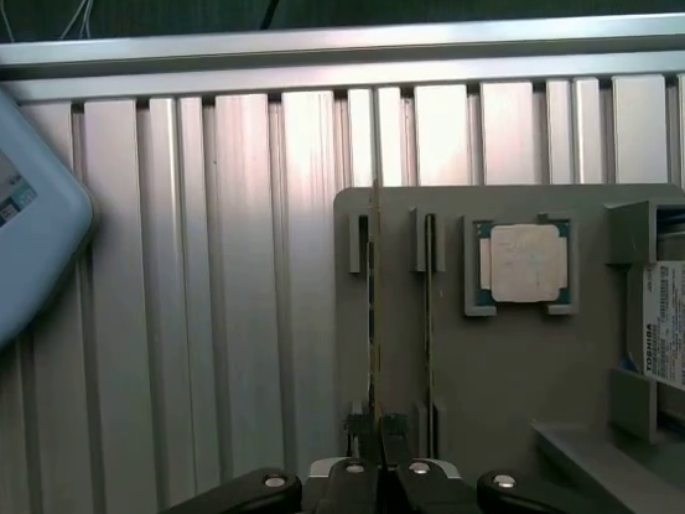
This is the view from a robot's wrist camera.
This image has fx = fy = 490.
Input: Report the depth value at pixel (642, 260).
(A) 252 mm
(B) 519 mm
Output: A
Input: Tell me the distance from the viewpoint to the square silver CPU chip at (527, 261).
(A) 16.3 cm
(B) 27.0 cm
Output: B
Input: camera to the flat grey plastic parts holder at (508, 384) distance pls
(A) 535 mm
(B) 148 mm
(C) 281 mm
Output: C
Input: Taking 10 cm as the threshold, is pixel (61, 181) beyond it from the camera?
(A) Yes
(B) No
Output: A
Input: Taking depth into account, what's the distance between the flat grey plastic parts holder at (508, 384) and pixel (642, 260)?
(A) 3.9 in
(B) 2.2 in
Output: A
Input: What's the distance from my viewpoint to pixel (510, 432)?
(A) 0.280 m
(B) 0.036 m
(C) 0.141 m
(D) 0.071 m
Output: A
